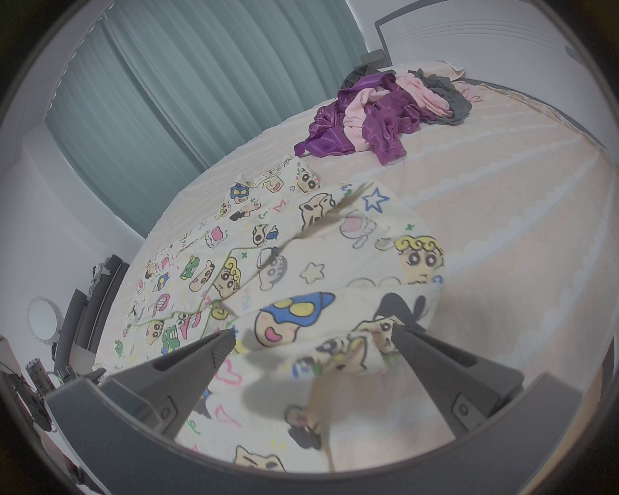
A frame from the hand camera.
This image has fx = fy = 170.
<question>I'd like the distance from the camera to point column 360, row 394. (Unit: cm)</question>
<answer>7.0 cm</answer>
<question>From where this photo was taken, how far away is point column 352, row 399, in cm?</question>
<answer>7.0 cm</answer>
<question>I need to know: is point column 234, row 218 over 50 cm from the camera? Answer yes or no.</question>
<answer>no</answer>
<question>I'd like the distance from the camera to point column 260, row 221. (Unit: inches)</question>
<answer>8.7 in</answer>
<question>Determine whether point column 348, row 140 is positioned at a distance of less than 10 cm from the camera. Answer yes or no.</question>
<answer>no</answer>
